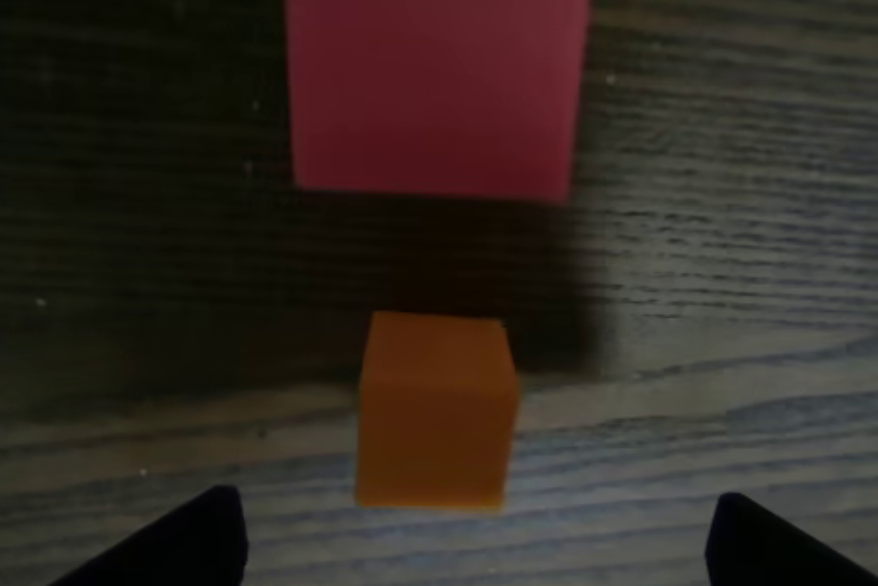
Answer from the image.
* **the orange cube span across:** 24 mm
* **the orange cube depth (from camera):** 99 mm
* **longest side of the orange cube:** 34 mm
